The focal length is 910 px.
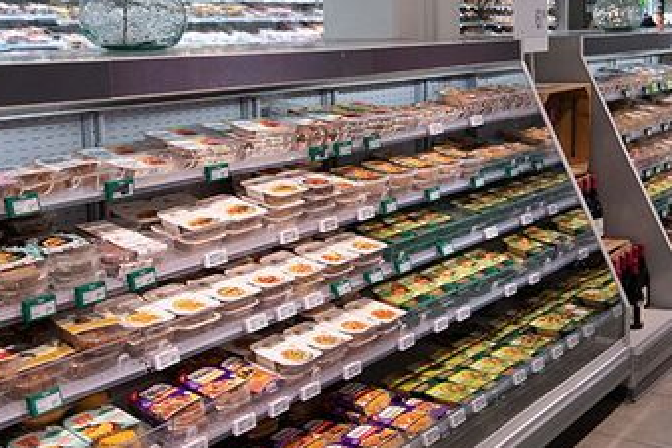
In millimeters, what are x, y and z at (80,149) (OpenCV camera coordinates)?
(-833, -249, 3123)

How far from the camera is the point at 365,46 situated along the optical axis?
371 centimetres

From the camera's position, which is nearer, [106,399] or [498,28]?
[106,399]

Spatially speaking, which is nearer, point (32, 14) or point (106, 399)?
point (106, 399)

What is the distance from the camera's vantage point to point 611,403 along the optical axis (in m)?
4.68

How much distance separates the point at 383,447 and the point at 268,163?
3.59 ft

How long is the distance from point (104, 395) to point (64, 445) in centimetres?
30

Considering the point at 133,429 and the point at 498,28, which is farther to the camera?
the point at 498,28

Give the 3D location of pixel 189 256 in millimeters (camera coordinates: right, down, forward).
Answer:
(-459, 102, 2989)

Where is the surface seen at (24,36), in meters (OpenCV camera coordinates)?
(-3.27, -2.00, 10.07)

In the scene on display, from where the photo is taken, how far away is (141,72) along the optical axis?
2731mm

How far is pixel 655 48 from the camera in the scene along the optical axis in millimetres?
6182

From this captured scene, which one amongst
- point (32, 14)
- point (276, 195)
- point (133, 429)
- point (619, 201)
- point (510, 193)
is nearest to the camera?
point (133, 429)

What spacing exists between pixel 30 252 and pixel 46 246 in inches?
2.1

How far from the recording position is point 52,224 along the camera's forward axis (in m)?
2.98

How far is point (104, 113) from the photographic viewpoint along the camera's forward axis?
326 cm

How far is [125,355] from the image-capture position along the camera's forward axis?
9.16 ft

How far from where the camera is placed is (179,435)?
9.24ft

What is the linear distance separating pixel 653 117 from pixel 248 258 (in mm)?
3816

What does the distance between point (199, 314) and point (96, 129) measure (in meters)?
0.79

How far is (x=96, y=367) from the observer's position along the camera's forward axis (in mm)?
2705

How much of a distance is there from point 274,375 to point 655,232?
3.06m

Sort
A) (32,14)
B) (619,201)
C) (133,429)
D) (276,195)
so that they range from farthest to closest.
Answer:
(32,14) > (619,201) > (276,195) > (133,429)
